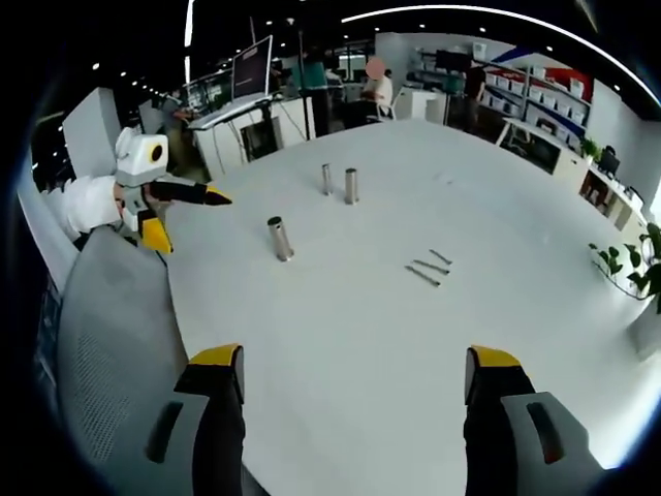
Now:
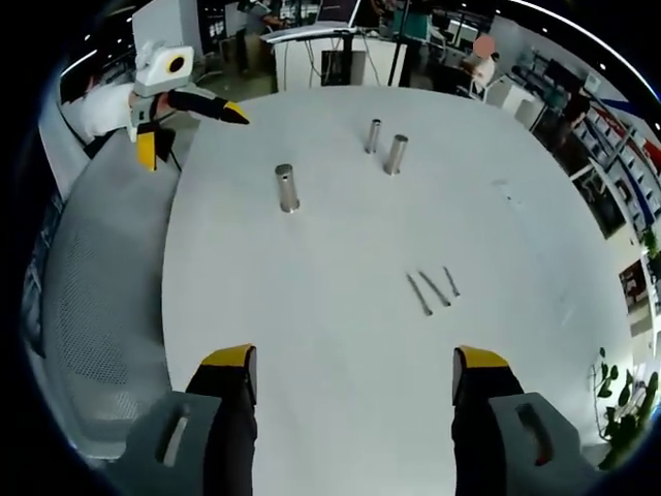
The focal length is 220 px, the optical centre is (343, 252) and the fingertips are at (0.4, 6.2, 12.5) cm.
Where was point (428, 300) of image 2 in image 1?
[430, 275]
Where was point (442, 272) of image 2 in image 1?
[431, 254]
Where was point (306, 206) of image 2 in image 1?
[299, 250]
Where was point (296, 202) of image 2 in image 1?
[290, 251]
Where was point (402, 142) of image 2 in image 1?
[352, 173]
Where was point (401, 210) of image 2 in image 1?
[375, 225]
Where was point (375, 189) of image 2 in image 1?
[347, 218]
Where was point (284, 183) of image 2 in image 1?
[278, 233]
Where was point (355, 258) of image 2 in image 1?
[359, 271]
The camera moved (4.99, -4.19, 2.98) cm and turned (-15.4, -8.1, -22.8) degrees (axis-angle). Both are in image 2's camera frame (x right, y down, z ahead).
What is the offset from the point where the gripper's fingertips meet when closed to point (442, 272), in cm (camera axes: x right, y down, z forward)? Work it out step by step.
In image 1: (431, 254)
Lens distortion: small
Without the rotation = (431, 254) rotated by (15.4, 8.1, 22.8) degrees = (474, 237)
Parallax in y = 237 - 272 = -35 px
Pixels from centre = 237 - 252 = -15 px
Depth = (focal length × move down - pixels from centre × move ahead) / parallax = (220 × (-4.19) - (-15) × 2.98) / (-35) = (-921.8 - (-44.7)) / (-35) = -877.1 / (-35) = 25.1 cm
Right of the camera ≈ 12.1 cm
Down from the camera ≈ 2.4 cm
From the fingertips = (right, down, depth) - fingertips = (12.1, 2.4, 25.1) - (0.4, 6.2, 12.5) = (11.7, -3.8, 12.6) cm
Between the fingers? no
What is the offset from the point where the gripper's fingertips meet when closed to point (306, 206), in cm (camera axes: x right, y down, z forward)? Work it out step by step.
In image 1: (299, 250)
Lens distortion: small
Without the rotation = (299, 250) rotated by (15.4, 8.1, 22.8) degrees = (345, 180)
Parallax in x = 345 - 306 = 39 px
Pixels from centre = 345 - 343 = 2 px
Depth = (focal length × move right - pixels from centre × move ahead) / parallax = (220 × 4.99 - 2 × 2.98) / 39 = (1097.8 - 5.96) / 39 = 1091.84 / 39 = 28.0 cm
Right of the camera ≈ -4.9 cm
Down from the camera ≈ -6.1 cm
From the fingertips = (right, down, depth) - fingertips = (-4.9, -6.1, 28.0) - (0.4, 6.2, 12.5) = (-5.3, -12.3, 15.5) cm
Between the fingers? no
